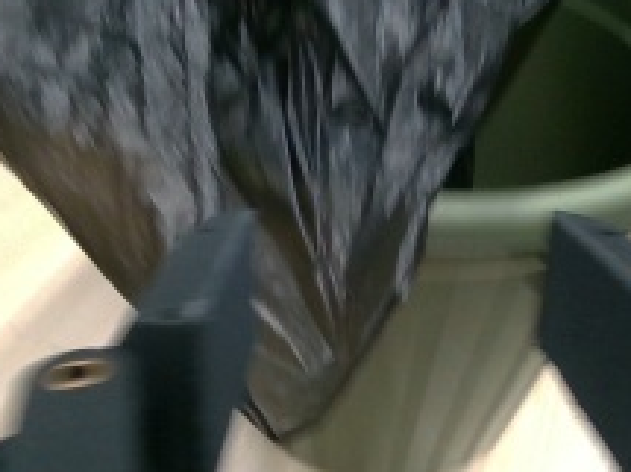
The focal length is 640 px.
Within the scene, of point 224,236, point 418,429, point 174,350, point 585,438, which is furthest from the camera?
point 585,438

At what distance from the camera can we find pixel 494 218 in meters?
0.150

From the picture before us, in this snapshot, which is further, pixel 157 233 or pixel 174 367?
pixel 157 233

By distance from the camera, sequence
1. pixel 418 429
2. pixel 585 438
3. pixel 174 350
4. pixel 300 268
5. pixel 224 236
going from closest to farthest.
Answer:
pixel 174 350 < pixel 224 236 < pixel 300 268 < pixel 418 429 < pixel 585 438

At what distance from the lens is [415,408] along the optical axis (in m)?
0.238

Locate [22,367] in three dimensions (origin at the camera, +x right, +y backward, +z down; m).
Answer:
(-0.155, -0.346, 0.070)

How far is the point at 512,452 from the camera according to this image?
30.7cm

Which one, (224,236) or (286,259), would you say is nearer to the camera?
(224,236)

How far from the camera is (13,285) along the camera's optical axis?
0.386 m

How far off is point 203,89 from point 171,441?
0.309 feet

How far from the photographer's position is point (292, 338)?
0.475 ft

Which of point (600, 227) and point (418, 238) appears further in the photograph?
point (418, 238)

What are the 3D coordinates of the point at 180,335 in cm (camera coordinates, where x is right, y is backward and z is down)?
(-1.5, -7.4, 1.1)

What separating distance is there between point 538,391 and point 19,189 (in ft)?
1.175

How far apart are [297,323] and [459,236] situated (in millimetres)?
44

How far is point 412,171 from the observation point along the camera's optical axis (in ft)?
0.475

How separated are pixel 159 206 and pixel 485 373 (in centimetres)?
13.6

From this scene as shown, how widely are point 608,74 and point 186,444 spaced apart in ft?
0.816

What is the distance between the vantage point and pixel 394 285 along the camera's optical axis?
0.146 metres

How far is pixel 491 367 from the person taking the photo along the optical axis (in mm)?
219

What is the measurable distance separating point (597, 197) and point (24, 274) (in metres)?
0.344

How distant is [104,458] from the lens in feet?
0.187

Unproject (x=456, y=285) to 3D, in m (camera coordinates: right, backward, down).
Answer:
(0.040, -0.179, 0.014)
